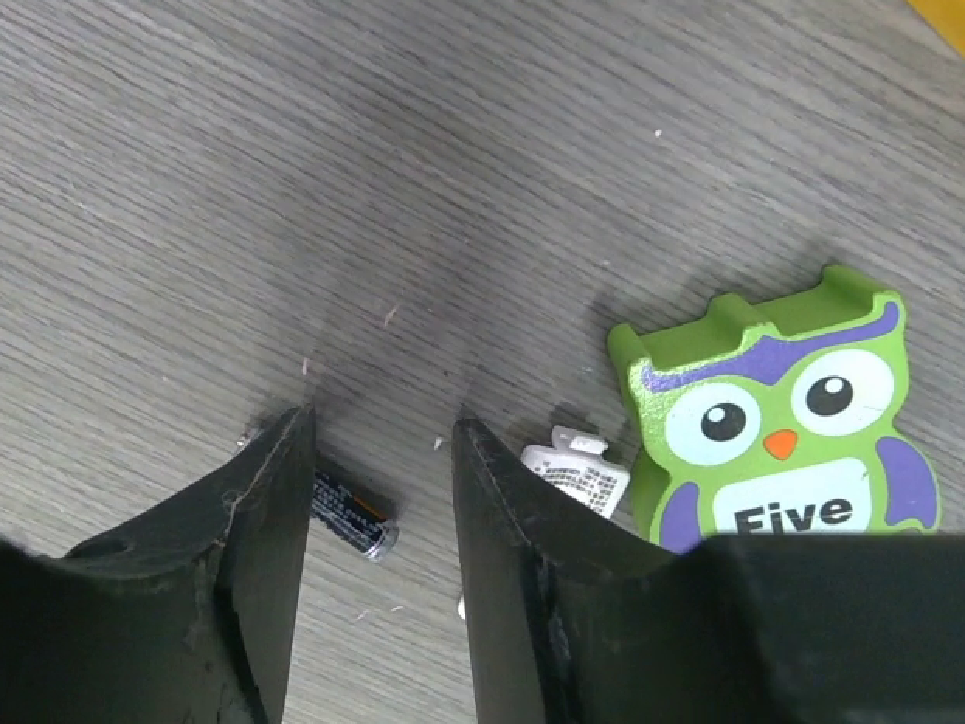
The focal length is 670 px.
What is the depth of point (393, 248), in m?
0.138
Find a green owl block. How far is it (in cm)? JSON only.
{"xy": [762, 386], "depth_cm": 12.2}
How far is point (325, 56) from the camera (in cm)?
12.5
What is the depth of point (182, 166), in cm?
13.5
